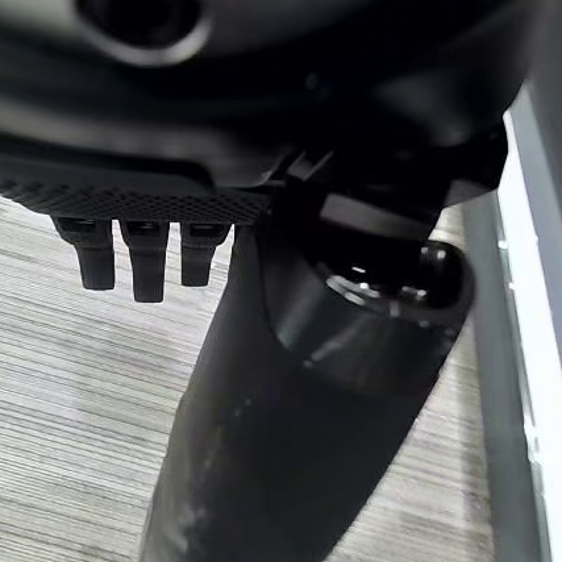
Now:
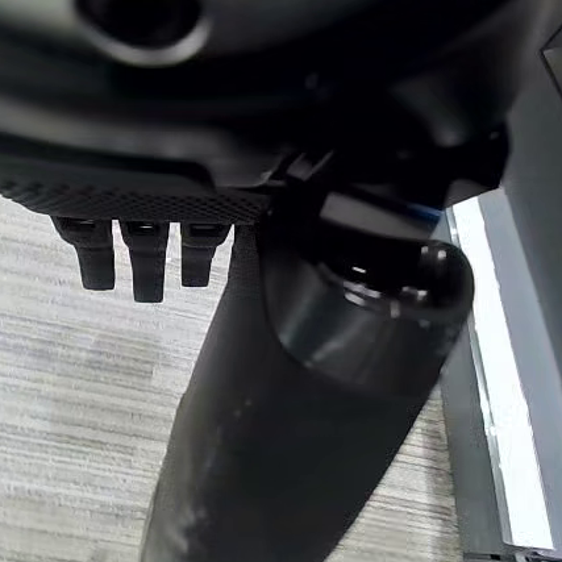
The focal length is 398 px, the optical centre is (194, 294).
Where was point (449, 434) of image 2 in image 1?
[490, 461]
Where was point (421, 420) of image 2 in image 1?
[460, 443]
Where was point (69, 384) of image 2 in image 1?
[116, 382]
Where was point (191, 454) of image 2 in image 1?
on the gripper
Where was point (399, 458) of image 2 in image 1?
[438, 480]
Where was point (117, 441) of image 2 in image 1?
[160, 440]
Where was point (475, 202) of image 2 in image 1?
[534, 224]
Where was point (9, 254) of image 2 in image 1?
[64, 252]
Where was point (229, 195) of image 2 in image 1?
on the gripper
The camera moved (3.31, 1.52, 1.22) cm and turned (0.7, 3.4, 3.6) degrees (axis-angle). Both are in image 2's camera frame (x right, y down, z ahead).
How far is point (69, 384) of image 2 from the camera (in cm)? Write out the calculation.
Same point in image 1: (116, 382)
Lens distortion: small
Corrected for the turn = (116, 382) rotated by (-0.7, -3.4, -3.6) degrees = (97, 394)
Disparity in x = 97 - 69 = 28 px
Pixels from centre = 97 - 194 = -97 px
Depth = (focal length · move right - pixels from centre · move ahead) / disparity = (398 · 3.31 - (-97) · 1.22) / 28 = (1317.38 - (-118.34)) / 28 = 1435.72 / 28 = 51.3 cm
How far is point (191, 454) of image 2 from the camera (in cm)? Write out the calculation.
Same point in image 1: it moves with the camera, so can't triangulate
Estimated depth ≈ 8.5 cm
